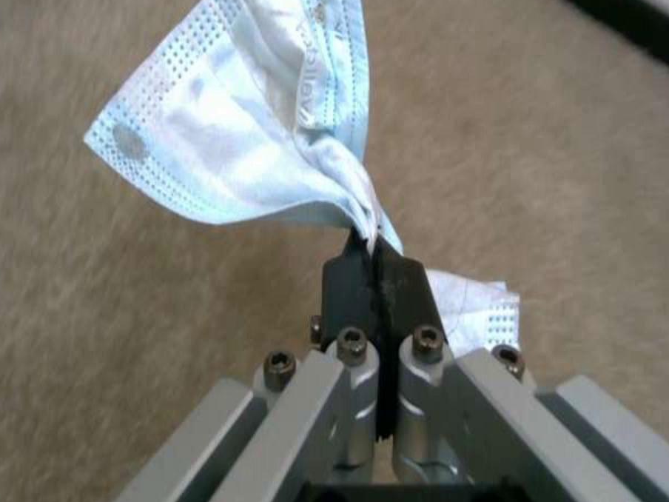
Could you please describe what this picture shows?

A gripper with black fingertips and grey metal arms is holding a crumpled pale blue and white disposable face mask above a brown carpet.

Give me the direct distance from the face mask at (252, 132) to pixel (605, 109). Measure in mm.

445 mm

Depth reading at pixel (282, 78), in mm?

137 mm

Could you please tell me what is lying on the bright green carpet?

The carpet is brown, not green.

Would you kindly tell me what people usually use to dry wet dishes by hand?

A tea towel.

